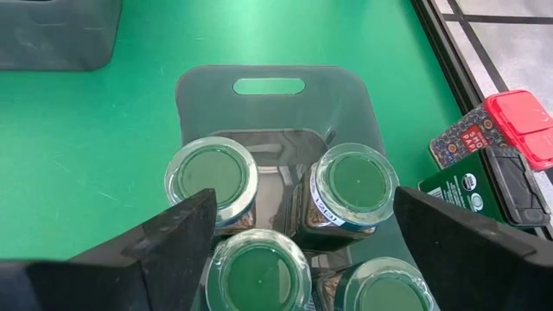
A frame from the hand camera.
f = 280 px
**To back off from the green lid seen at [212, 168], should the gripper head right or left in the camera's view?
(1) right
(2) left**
1

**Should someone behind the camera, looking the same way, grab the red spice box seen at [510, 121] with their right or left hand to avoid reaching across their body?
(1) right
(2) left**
1

